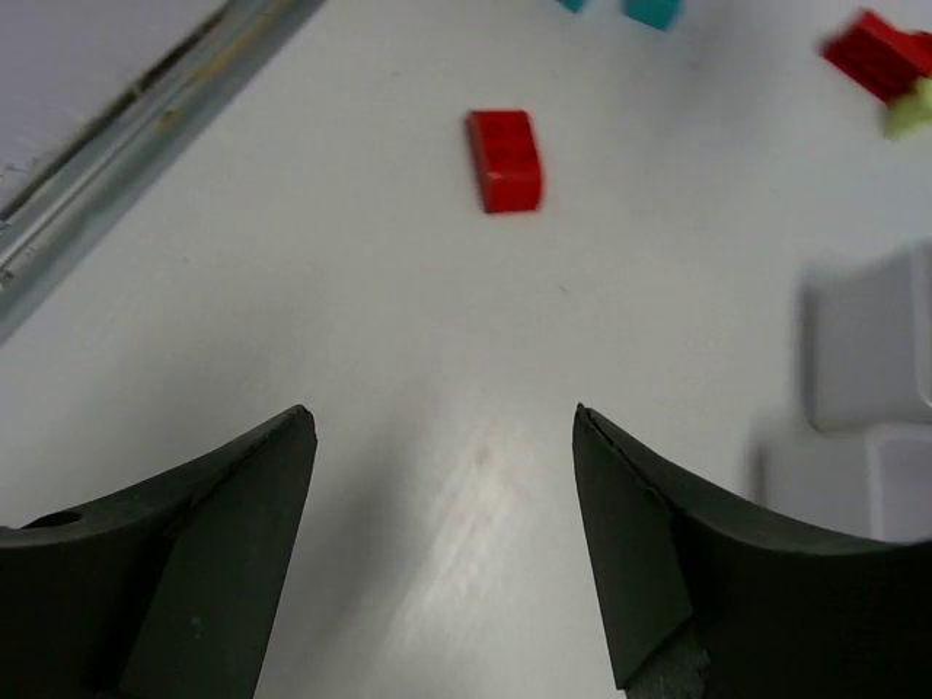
How broad is the red lego seen at (506, 159)?
a: 1.5 centimetres b: 2.3 centimetres c: 0.9 centimetres d: 3.5 centimetres
d
The red lego seen at (506, 159) length?
a: 5.6 centimetres b: 2.8 centimetres c: 1.4 centimetres
a
How far is the red lego seen at (506, 159) from me, looking through this camera?
a: 3.7 centimetres b: 30.8 centimetres c: 15.2 centimetres d: 7.5 centimetres
b
